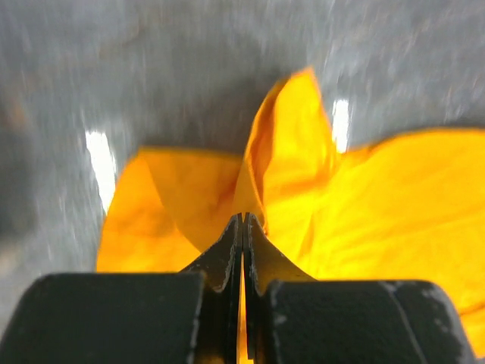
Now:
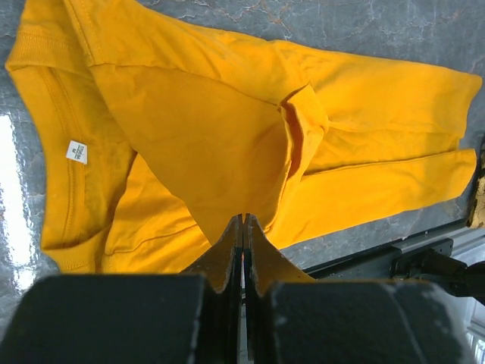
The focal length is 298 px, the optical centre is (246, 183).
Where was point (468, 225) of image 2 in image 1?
out of view
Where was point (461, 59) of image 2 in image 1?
out of view
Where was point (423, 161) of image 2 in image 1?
out of view
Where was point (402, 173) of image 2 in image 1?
out of view
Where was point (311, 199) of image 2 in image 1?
out of view
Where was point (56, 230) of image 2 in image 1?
out of view
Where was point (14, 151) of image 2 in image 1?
out of view
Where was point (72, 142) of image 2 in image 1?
out of view
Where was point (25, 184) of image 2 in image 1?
out of view
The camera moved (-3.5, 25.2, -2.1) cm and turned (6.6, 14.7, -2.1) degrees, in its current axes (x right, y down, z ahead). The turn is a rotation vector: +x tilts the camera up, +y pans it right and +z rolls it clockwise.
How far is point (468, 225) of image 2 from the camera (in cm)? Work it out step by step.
In image 1: out of view, so can't triangulate
Depth by eye ≈ 63.0 cm
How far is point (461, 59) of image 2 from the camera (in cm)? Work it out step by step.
In image 1: out of view, so can't triangulate
Depth by eye ≈ 50.7 cm
